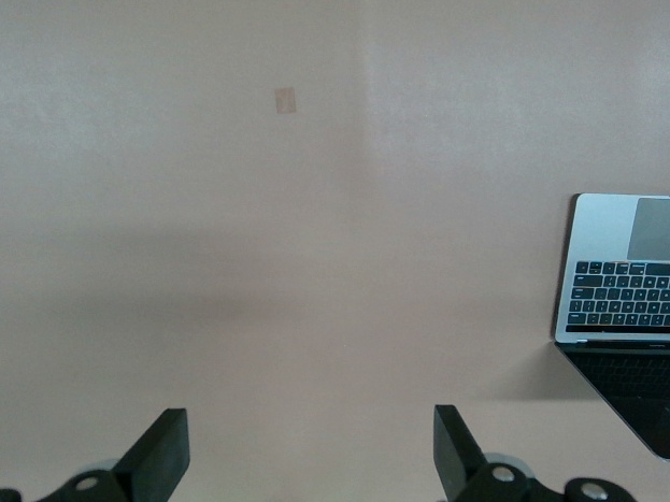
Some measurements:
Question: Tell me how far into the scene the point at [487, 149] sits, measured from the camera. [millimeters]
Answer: The camera is 531 millimeters from the point at [487, 149].

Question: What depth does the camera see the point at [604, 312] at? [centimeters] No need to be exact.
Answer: About 57 centimeters.

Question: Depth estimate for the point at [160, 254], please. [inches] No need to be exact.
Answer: About 22 inches from the camera.

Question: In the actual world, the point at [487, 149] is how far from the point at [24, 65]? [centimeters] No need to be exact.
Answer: ~57 centimeters

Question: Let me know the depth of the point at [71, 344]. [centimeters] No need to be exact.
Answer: 57 centimeters.

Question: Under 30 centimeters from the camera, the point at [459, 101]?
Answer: no

